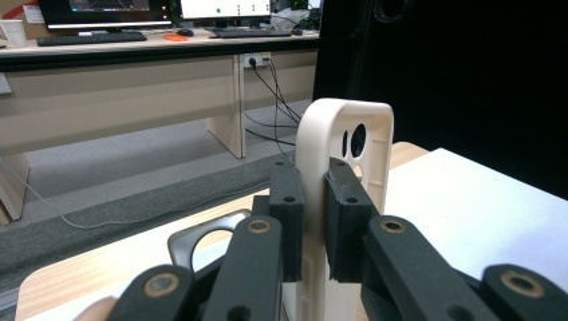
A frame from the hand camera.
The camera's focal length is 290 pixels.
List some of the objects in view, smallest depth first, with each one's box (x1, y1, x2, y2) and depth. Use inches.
- wooden office desk: [16, 143, 427, 320], 14.3 in
- wooden office desk: [0, 29, 319, 219], 50.2 in
- black keyboard: [36, 32, 147, 47], 56.7 in
- black keyboard: [213, 29, 291, 39], 63.5 in
- white power outlet: [244, 52, 271, 68], 64.3 in

